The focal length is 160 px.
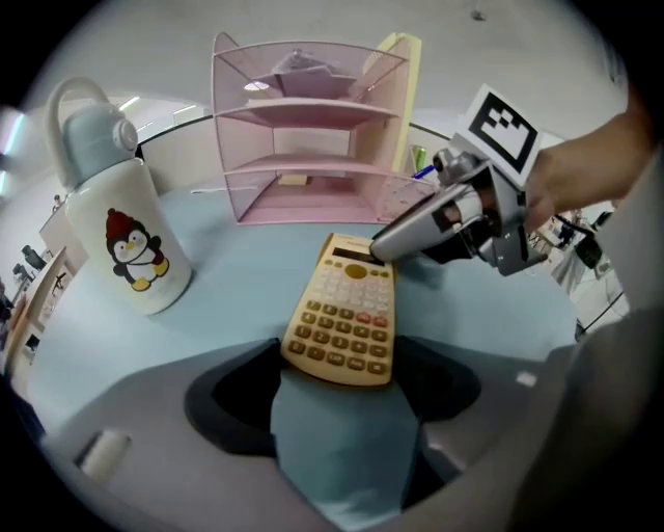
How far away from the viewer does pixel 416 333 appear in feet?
0.381

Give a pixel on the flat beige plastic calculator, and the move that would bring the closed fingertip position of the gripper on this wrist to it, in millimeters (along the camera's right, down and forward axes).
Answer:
[344,310], offset (0, -20, 1)

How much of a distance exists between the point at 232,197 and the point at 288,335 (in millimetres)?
215

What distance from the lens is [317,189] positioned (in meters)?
0.368

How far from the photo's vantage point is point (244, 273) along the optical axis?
6.00 inches

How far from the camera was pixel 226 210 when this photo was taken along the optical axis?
0.266 m

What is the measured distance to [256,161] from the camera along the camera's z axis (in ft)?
0.775

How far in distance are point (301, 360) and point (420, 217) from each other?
0.137 meters

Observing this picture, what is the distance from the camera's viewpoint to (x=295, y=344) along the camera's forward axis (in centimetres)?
9.0

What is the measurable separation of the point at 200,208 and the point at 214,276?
257 mm

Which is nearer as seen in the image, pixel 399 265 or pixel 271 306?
pixel 271 306

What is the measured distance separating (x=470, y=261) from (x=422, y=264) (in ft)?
0.335

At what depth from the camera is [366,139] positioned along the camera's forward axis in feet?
0.861

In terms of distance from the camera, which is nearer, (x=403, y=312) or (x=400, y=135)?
(x=403, y=312)

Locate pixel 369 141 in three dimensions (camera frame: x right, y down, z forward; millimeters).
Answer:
(69, -233, 249)

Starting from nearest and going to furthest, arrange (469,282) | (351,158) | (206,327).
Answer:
(206,327) < (469,282) < (351,158)

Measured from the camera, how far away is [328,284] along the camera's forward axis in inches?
5.11

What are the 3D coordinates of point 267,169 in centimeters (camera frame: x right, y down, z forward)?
(-8.5, -12.0, 17.3)
